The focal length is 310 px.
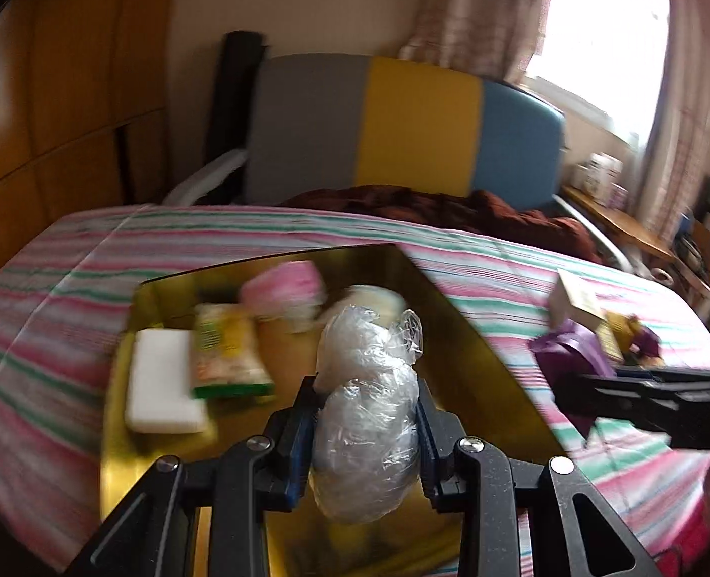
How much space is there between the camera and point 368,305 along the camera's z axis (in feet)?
0.850

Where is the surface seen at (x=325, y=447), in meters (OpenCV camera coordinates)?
(-0.008, 0.044, 0.078)

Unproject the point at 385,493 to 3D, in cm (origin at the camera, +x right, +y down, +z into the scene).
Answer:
(0.8, 5.8, 7.3)

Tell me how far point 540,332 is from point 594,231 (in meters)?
0.759

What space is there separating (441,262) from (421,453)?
36.2 cm

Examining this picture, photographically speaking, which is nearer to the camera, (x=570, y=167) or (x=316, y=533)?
(x=316, y=533)

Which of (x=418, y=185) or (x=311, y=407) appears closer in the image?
(x=311, y=407)

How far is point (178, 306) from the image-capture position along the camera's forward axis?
0.274 metres

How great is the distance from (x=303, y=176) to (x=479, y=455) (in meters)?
1.008

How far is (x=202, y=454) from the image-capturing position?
0.177m

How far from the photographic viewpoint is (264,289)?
9.91 inches

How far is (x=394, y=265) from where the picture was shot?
13.09 inches

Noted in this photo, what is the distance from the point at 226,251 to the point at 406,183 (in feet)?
2.399

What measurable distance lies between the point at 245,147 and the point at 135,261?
72.8cm

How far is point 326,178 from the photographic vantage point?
96.4 centimetres

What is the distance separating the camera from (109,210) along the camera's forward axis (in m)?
0.492

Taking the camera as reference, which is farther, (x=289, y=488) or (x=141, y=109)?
(x=141, y=109)

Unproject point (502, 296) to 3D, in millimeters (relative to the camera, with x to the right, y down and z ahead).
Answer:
(192, 8, 369)

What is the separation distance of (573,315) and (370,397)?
1.099 feet

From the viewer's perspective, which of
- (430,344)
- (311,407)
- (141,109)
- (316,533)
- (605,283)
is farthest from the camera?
(141,109)

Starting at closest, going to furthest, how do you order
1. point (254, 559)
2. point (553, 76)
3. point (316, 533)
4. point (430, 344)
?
point (254, 559) < point (316, 533) < point (430, 344) < point (553, 76)

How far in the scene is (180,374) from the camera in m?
0.203

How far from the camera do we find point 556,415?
0.728 feet
